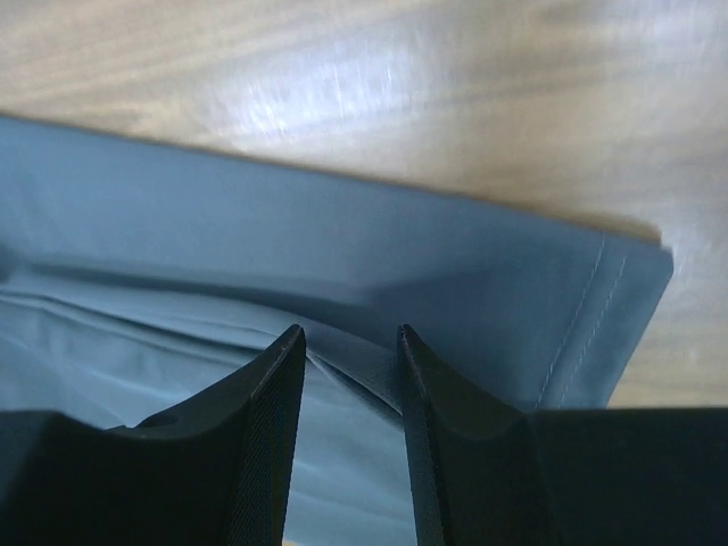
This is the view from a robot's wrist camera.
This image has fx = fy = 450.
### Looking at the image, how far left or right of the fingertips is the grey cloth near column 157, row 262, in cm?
8.8 centimeters left

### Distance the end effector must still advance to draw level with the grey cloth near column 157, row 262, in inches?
2.1 inches

